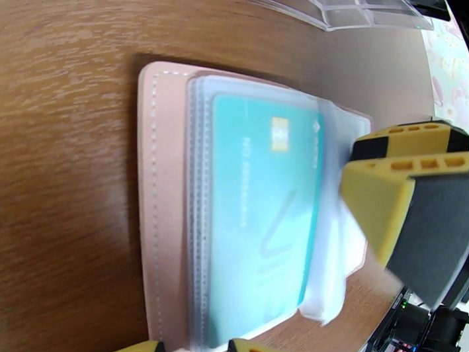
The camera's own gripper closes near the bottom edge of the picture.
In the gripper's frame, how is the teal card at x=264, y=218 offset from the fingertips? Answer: It's 19 millimetres to the right, 39 millimetres up and 22 millimetres forward in the gripper's frame.
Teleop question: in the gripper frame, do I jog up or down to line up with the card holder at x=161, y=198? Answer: It's up.
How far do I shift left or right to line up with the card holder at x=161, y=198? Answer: 13 millimetres to the left, approximately.
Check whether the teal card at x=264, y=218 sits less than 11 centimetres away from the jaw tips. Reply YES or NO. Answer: YES
